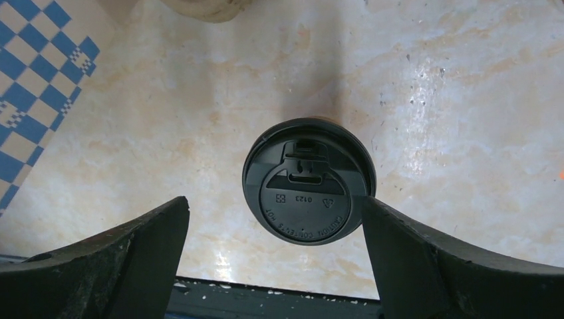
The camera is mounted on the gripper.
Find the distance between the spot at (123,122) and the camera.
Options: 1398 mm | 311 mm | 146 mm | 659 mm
311 mm
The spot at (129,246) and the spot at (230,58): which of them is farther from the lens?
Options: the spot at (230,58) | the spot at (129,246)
the spot at (230,58)
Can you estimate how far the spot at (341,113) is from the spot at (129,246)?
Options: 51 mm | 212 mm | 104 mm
212 mm
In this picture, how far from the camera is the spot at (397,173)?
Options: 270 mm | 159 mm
270 mm
